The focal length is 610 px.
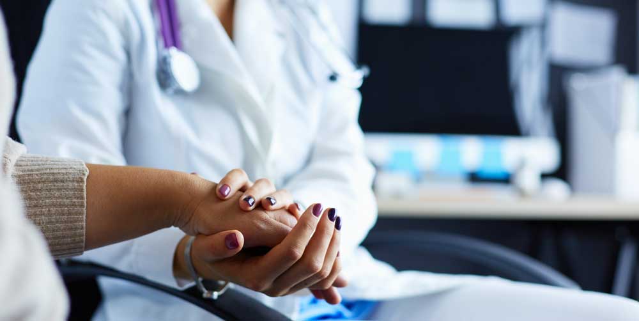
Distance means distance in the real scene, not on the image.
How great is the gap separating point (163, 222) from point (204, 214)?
5 centimetres

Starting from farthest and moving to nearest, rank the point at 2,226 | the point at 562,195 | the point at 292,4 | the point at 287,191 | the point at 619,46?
the point at 619,46 → the point at 562,195 → the point at 292,4 → the point at 287,191 → the point at 2,226

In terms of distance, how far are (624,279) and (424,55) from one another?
1.11m

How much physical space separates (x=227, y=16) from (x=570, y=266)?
182cm

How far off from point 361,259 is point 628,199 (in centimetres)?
119

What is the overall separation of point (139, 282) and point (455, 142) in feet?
4.83

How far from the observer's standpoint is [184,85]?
90cm

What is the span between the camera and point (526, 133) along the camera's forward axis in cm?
229

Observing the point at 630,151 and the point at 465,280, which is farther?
the point at 630,151

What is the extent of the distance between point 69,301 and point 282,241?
0.69 meters

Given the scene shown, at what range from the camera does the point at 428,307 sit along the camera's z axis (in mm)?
931

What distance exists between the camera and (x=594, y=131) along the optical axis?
2146mm

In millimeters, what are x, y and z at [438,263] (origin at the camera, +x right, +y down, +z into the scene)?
(443, 381, 2273)

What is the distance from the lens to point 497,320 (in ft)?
2.77

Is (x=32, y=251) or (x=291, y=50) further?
(x=291, y=50)

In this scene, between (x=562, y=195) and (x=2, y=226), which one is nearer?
(x=2, y=226)

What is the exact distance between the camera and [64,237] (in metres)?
0.61

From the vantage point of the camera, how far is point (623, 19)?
247 cm

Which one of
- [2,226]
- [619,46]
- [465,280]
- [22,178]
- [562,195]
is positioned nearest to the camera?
[2,226]

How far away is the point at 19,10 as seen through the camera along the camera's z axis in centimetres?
104

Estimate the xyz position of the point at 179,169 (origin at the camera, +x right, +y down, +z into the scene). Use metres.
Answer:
(-0.21, 0.01, 0.92)

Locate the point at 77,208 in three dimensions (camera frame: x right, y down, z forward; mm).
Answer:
(-241, 47, 609)

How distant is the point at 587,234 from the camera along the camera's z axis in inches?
93.5
